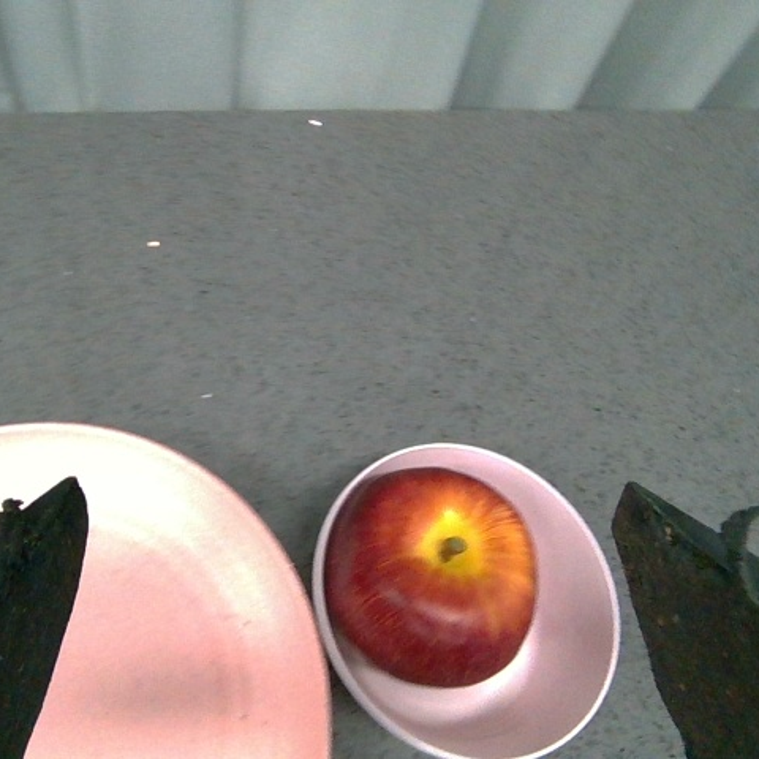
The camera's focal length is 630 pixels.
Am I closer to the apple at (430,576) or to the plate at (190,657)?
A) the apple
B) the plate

A

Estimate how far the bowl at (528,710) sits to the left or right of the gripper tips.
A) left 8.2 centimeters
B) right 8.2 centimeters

B

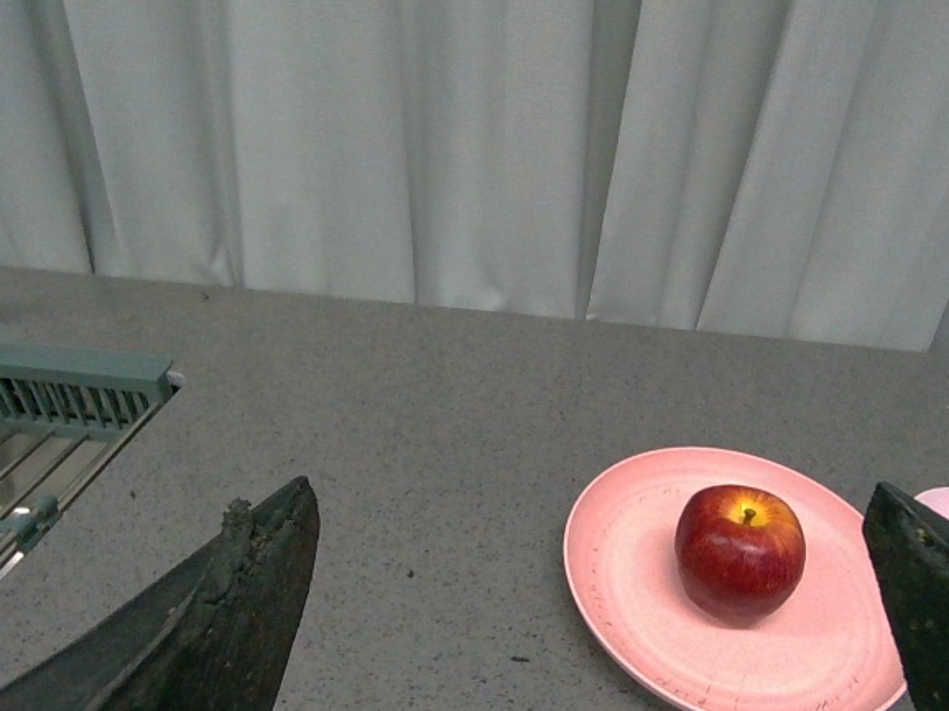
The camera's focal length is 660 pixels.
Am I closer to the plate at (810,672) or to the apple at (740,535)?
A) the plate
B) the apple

B

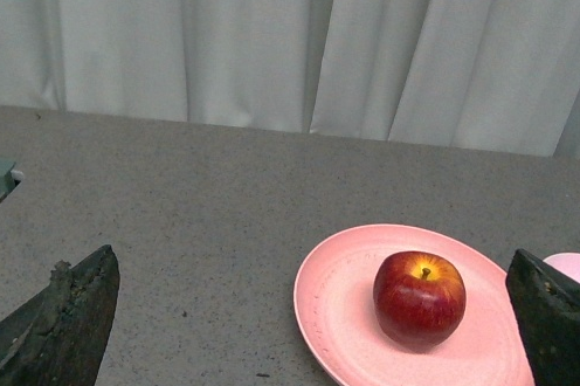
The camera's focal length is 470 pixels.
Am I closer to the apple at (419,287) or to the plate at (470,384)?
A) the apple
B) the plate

A

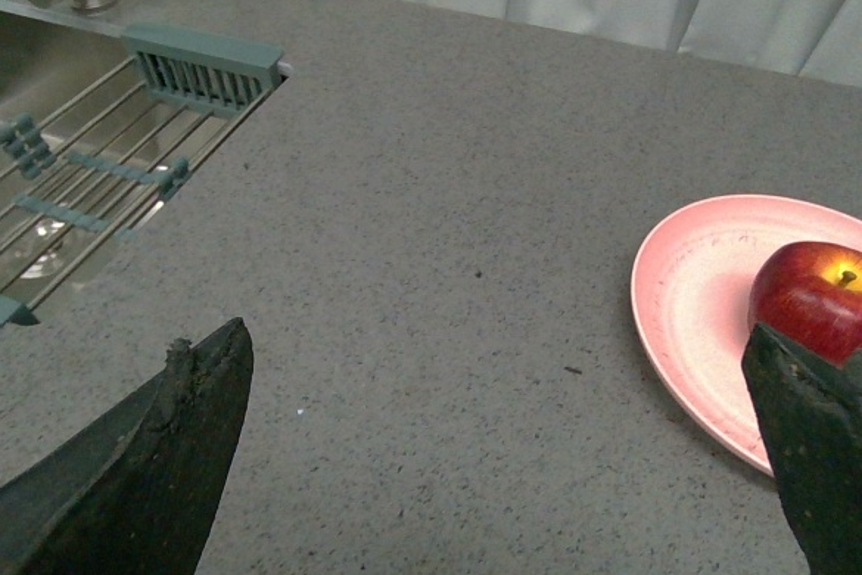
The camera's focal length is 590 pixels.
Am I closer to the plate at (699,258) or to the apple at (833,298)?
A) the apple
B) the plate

A

